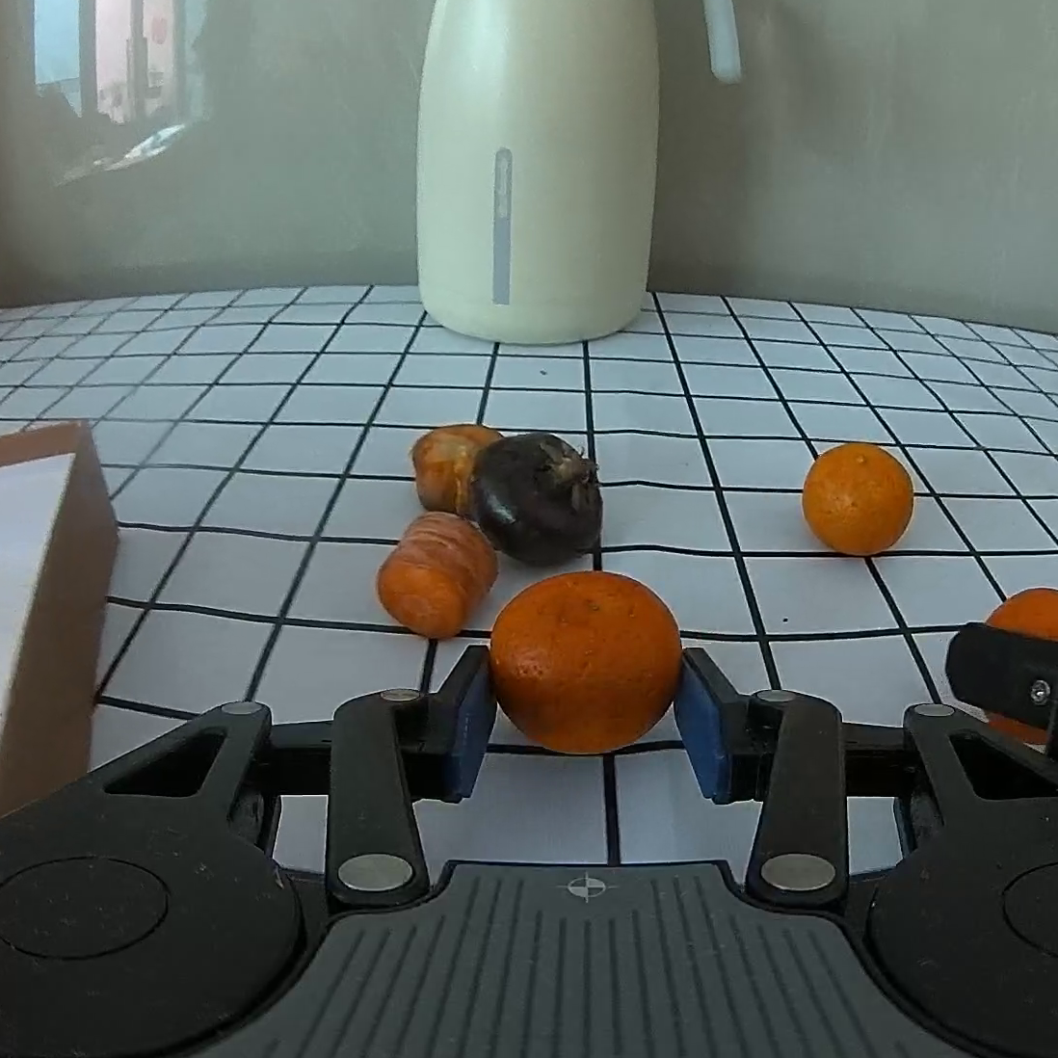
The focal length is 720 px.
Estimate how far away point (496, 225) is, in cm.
33.2
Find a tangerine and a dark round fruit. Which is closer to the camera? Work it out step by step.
Tangerine: at (585, 659), depth ≈ 13.0 cm
Dark round fruit: at (539, 497), depth ≈ 20.9 cm
Depths: 13.0 < 20.9
Closer to the camera: tangerine
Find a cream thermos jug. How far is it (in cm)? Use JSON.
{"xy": [536, 116], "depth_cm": 30.9}
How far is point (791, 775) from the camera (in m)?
0.079
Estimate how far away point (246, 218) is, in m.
0.456
